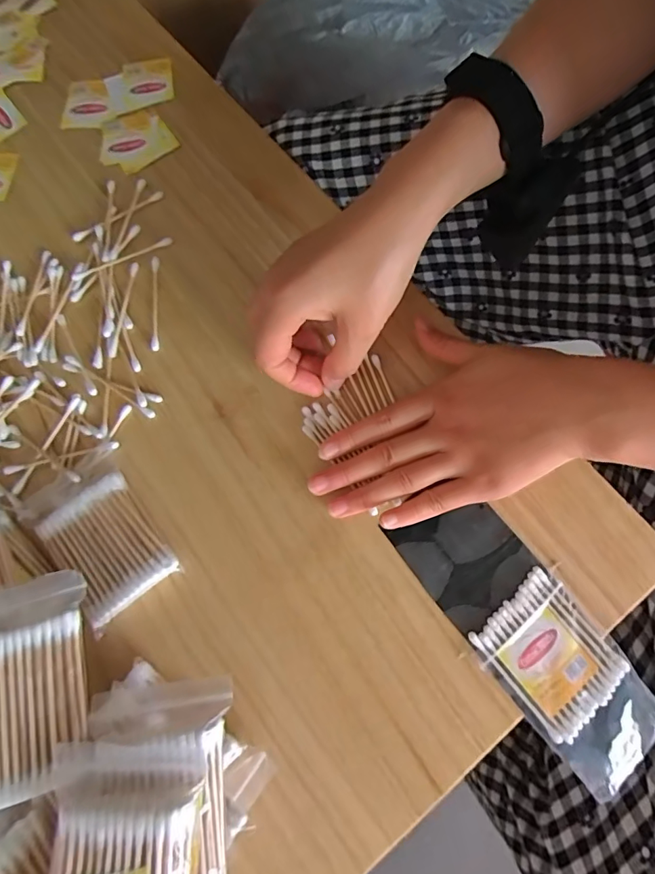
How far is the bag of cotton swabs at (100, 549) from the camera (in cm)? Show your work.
Edge pixels: (58, 476), (139, 598)
Real size: about 8.8 cm
Size in pixels = sqrt((139 - 58)^2 + (598 - 476)^2) = 146 px
Focal length: about 480 px
Depth = focal length * real size / size in pixels = 480 * 8.8 / 146 = 28.9 cm
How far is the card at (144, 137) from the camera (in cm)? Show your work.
Edge pixels: (100, 161), (165, 123)
Real size: about 6.1 cm
Size in pixels = sqrt((165 - 100)^2 + (161 - 123)^2) = 75 px
Depth = focal length * real size / size in pixels = 480 * 6.1 / 75 = 39.0 cm
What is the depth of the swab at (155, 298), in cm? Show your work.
Edge pixels: (155, 256), (155, 351)
Real size: about 6.7 cm
Size in pixels = 351 - 256 = 95 px
Depth = focal length * real size / size in pixels = 480 * 6.7 / 95 = 33.9 cm
